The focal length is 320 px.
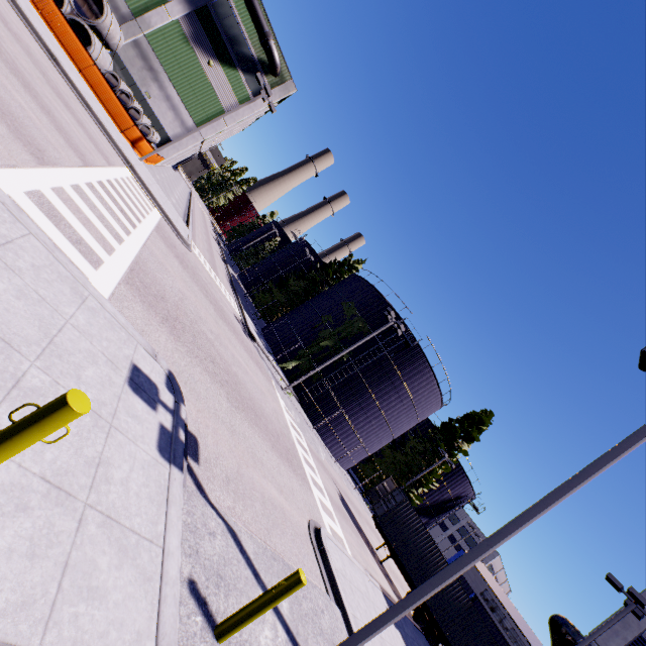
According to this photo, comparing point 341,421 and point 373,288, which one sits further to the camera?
point 373,288

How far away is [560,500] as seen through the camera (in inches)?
252

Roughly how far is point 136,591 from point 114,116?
83.6 ft

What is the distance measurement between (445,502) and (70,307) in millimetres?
47393

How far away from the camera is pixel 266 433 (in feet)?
43.4

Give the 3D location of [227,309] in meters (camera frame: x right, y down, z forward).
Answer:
(-6.58, -0.94, 22.30)

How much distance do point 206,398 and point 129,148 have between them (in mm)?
19429

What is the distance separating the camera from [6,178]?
6.11m

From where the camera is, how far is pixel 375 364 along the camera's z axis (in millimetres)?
29641

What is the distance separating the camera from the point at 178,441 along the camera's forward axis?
587 cm

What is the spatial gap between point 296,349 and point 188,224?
14.4 m

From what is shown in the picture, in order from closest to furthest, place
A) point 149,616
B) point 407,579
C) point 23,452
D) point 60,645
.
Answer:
point 60,645 → point 23,452 → point 149,616 → point 407,579

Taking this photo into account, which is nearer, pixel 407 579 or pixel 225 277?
pixel 407 579

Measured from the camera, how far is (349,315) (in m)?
31.3

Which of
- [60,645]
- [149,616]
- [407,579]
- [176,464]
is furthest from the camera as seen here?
[407,579]

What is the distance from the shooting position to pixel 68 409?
7.72 ft

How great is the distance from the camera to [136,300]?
8562mm

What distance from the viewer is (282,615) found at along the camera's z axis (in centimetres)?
615

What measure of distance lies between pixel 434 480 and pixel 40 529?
137 feet

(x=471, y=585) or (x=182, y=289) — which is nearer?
(x=182, y=289)

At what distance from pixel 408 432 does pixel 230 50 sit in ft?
141

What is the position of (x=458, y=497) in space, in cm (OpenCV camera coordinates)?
(1760, 2257, 4188)

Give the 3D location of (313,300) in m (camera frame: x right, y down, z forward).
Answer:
(-1.06, -2.52, 35.78)
